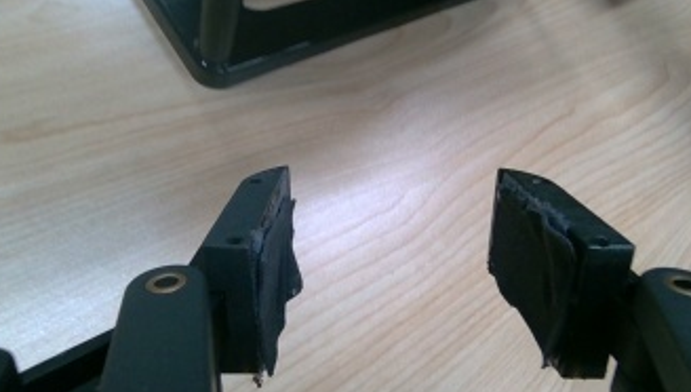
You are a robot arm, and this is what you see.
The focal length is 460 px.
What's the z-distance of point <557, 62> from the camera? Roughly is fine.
32 centimetres.
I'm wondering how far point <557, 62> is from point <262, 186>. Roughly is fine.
30 centimetres.
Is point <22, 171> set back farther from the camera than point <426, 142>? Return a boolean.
False
